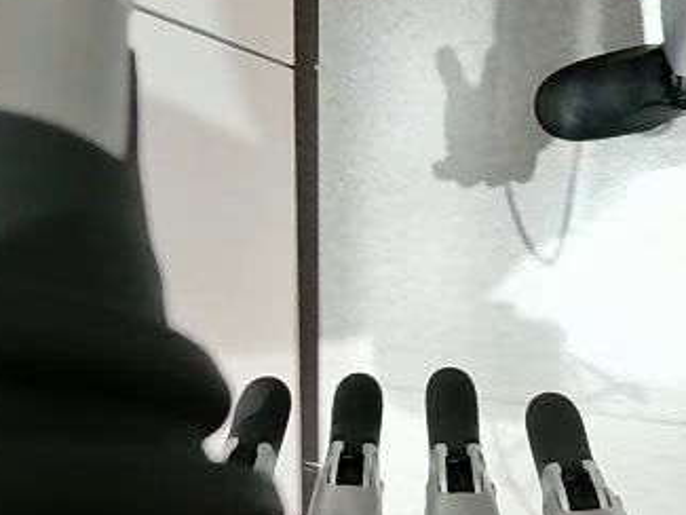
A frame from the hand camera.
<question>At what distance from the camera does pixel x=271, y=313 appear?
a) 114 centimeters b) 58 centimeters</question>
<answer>b)</answer>
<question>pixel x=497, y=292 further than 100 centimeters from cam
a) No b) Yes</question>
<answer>a)</answer>
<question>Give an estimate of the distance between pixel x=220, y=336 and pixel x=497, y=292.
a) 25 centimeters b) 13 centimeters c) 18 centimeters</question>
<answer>a)</answer>
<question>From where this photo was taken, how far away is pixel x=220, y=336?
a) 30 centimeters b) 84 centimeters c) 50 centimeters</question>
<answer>c)</answer>
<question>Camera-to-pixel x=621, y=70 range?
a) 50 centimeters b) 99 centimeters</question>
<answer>a)</answer>
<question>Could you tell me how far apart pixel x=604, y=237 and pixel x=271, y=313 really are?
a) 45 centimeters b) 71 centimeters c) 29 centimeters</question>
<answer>c)</answer>
